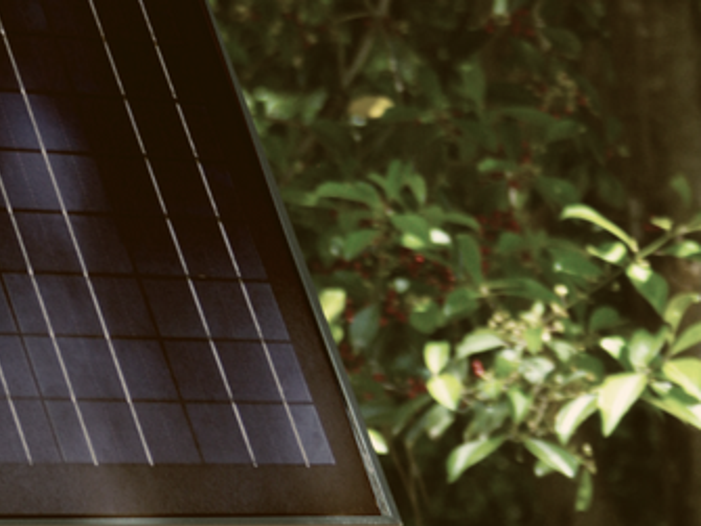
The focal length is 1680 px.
The green leaf at (599,223) — how long is it, in centimetres? A rough figure will do. Digits only.
6
i need the depth for the green leaf at (599,223)
Measure in centimetres. A rough figure will do. Digits only.
115
